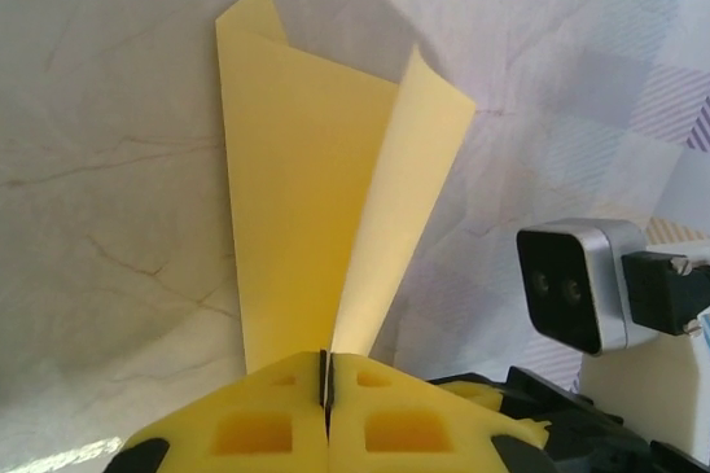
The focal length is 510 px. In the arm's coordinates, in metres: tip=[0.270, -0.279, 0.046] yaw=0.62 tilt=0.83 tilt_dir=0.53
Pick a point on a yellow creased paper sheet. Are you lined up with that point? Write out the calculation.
Yellow creased paper sheet: pixel (305, 214)
Spot straight below the gripper: (224, 305)
Gap right in the image: about 0.022 m
Gap up in the image: about 0.015 m
Image right, in the arm's axes = (cos(yaw), sin(yaw)) = (cos(0.62), sin(0.62)) = (0.814, 0.581)
Image up, in the arm's axes = (-sin(yaw), cos(yaw)) = (-0.581, 0.814)
Move = gap right * image right + gap up * image up = 0.022 * (0.814, 0.581) + 0.015 * (-0.581, 0.814) = (0.009, 0.025) m
New position = tip + move = (0.270, -0.279) + (0.009, 0.025) = (0.279, -0.254) m
Distance to move = sqrt(0.009^2 + 0.025^2) = 0.027 m
Lined up (within 0.02 m)? 0.027 >= 0.02, so no
